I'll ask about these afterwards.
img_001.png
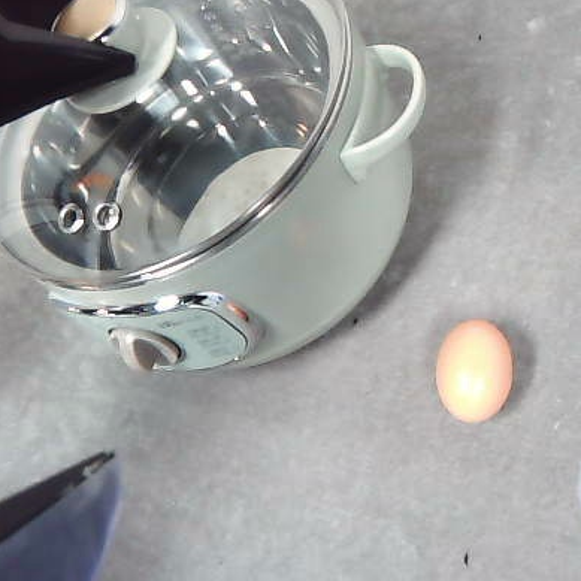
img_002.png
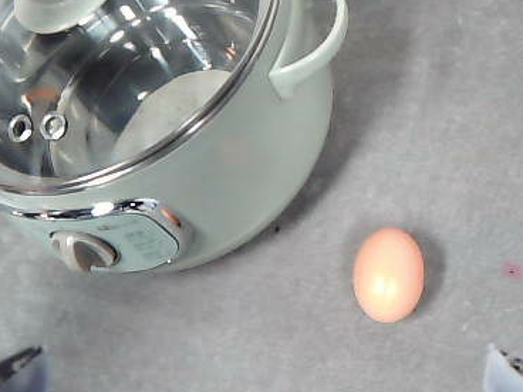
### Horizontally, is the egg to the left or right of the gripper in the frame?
Right

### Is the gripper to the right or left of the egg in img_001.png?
Left

